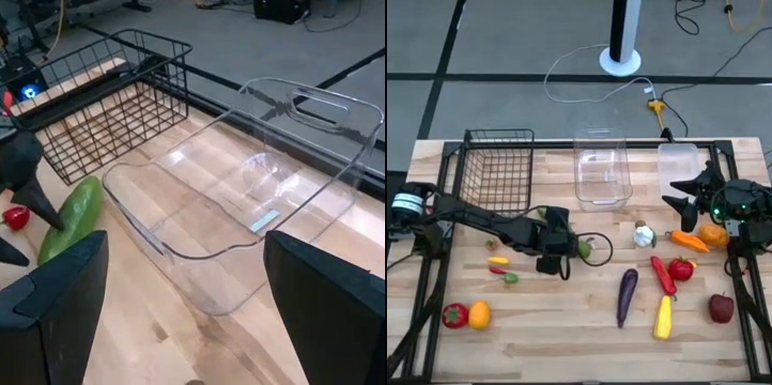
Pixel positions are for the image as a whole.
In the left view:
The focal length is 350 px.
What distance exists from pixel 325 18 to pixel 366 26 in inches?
15.01

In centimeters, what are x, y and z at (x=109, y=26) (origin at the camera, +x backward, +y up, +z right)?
(-405.9, 197.8, -99.3)

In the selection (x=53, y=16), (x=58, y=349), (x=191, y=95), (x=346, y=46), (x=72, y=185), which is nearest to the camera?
(x=58, y=349)

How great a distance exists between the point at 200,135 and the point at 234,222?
0.647 feet

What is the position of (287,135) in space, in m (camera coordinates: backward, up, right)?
(-0.466, 0.075, 0.123)

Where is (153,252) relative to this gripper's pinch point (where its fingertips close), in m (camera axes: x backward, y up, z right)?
(-0.290, -0.050, -0.047)

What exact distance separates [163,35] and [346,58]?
6.081 ft

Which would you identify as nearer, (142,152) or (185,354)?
(185,354)

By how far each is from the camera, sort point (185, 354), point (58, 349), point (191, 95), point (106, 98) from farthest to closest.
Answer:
point (106, 98) → point (191, 95) → point (185, 354) → point (58, 349)

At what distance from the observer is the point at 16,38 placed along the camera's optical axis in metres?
3.517

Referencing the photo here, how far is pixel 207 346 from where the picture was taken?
1.019 feet

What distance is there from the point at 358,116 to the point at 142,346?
0.313 m

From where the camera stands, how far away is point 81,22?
4.137 metres

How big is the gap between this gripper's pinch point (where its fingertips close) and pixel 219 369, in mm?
228

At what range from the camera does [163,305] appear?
34.6 cm

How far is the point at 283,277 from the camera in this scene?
4.06 inches

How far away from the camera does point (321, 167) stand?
17.52 inches

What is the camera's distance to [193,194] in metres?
0.460

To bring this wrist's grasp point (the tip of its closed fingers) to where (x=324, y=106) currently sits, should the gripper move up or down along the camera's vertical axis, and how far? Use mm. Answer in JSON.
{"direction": "up", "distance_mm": 114}

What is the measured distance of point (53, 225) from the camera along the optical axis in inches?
14.98

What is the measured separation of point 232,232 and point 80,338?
0.330 metres

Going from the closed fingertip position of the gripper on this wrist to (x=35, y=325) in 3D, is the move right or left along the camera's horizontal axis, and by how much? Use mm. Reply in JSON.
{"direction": "left", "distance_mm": 27}

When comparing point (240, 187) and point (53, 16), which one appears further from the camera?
point (53, 16)

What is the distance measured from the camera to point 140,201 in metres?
0.466

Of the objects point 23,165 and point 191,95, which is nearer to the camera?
point 23,165

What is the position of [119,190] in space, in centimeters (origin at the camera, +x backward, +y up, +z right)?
(-49.3, 0.4, -10.6)

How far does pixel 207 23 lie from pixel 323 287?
150.35 inches
